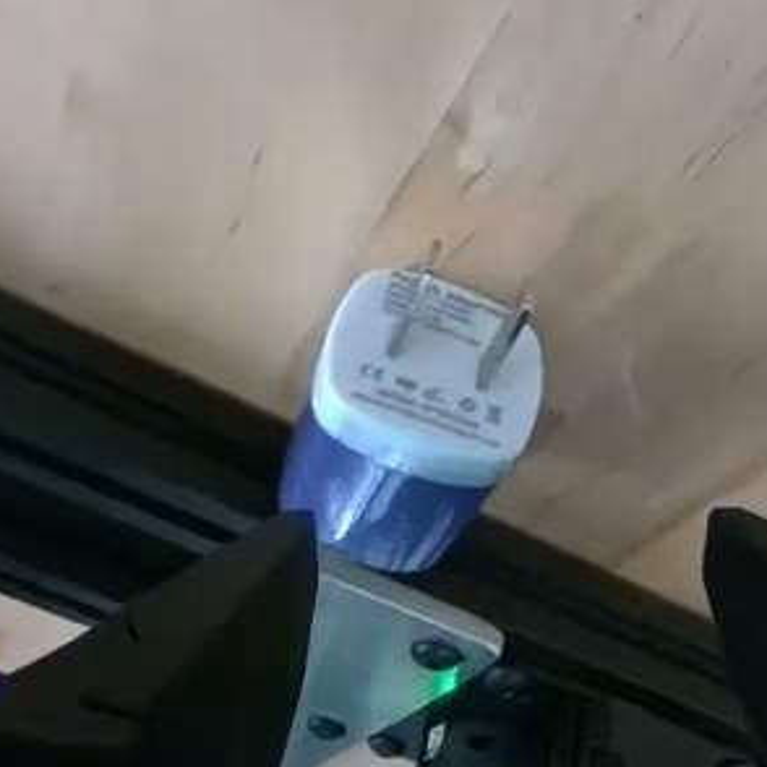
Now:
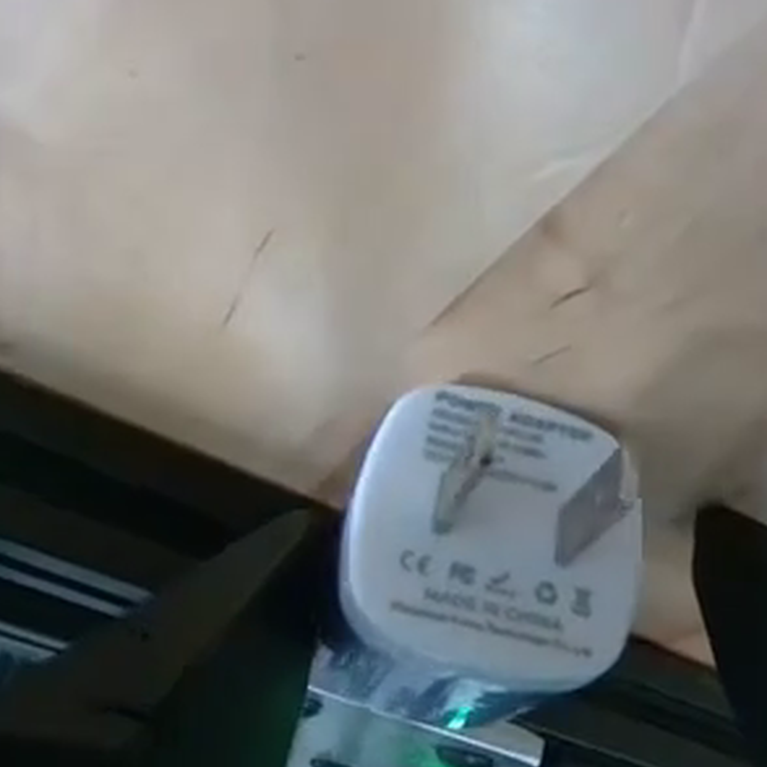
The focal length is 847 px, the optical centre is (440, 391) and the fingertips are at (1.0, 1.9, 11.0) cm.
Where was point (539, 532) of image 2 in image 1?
[464, 367]
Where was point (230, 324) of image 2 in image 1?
[232, 243]
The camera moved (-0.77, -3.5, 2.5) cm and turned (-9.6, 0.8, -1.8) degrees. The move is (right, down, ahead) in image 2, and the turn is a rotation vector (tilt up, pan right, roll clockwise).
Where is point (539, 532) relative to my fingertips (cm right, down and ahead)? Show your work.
In image 1: (464, 367)
Lens distortion: small
Corrected for the turn = (464, 367) rotated by (9.6, -0.8, 1.8) degrees = (456, 224)
Parallax in y = 224 - 532 = -308 px
Pixels from centre = 224 - 391 = -167 px
Depth = (focal length × move down - pixels from centre × move ahead) / parallax = (847 × (-3.5) - (-167) × 2.5) / (-308) = (-2964.5 - (-417.5)) / (-308) = -2547 / (-308) = 8.3 cm
Right of the camera = (x - centre x) × depth / focal length = (539 - 440) × 8.3 / 847 = 1.0 cm
Down from the camera = (y - centre y) × depth / focal length = (532 - 391) × 8.3 / 847 = 1.4 cm
From the fingertips = (right, down, depth) - fingertips = (1.0, 1.4, 8.3) - (1.0, 1.9, 11.0) = (0.0, -0.5, -2.7) cm
Between the fingers? maybe
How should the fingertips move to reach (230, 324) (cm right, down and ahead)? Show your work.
In image 1: (232, 243)
Lens distortion: small
Corrected for the turn = (232, 243) rotated by (9.6, -0.8, 1.8) degrees = (217, 83)
Parallax in y = 83 - 324 = -241 px
Pixels from centre = 83 - 391 = -308 px
Depth = (focal length × move down - pixels from centre × move ahead) / parallax = (847 × (-3.5) - (-308) × 2.5) / (-241) = (-2964.5 - (-770)) / (-241) = -2194.5 / (-241) = 9.1 cm
Right of the camera = (x - centre x) × depth / focal length = (230 - 440) × 9.1 / 847 = -2.3 cm
Down from the camera = (y - centre y) × depth / focal length = (324 - 391) × 9.1 / 847 = -0.7 cm
From the fingertips = (right, down, depth) - fingertips = (-2.3, -0.7, 9.1) - (1.0, 1.9, 11.0) = (-3.3, -2.6, -1.9) cm
Between the fingers? no
